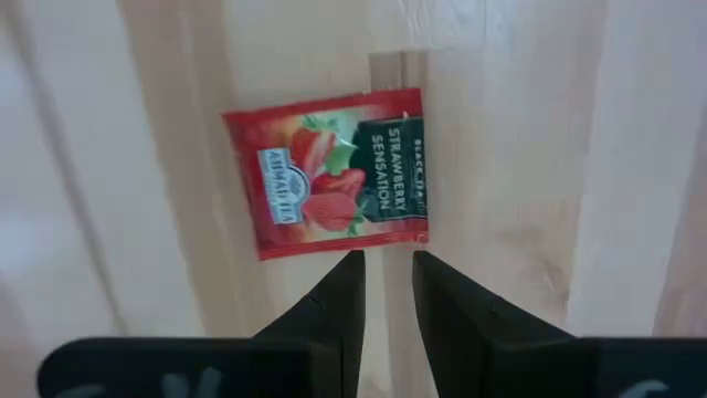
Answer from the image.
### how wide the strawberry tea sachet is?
7.5 centimeters

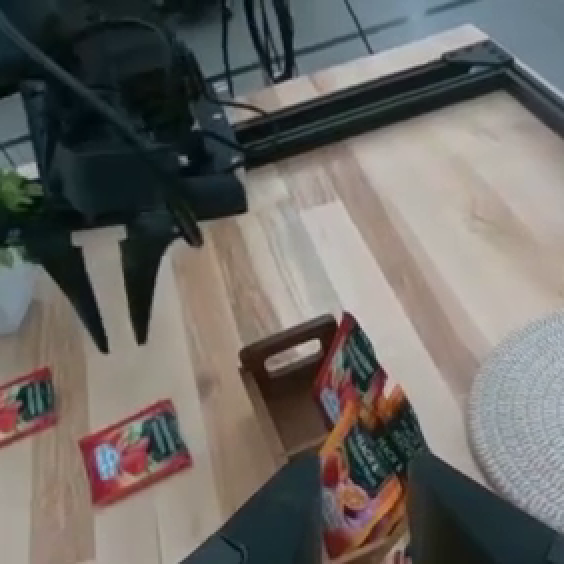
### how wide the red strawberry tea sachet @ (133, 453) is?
7.1 centimeters

